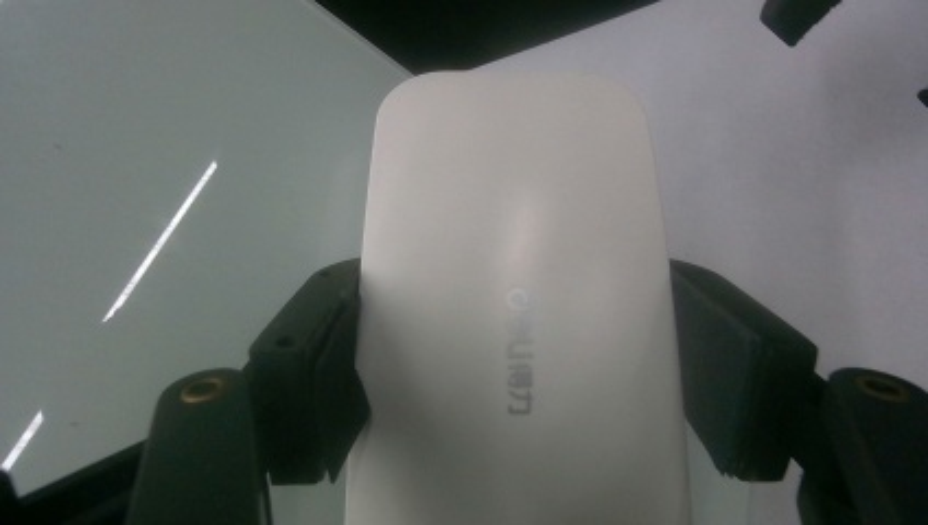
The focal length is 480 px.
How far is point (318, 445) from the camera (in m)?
0.07
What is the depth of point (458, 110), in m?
0.10
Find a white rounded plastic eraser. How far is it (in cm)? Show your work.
Location: (517, 344)
Endpoints: (362, 298), (670, 298)
Size in pixels = 670 - 362 = 308 px
Actual size: about 5.6 cm
Depth = focal length * actual size / size in pixels = 480 * 5.6 / 308 = 8.7 cm
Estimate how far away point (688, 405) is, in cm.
8.5
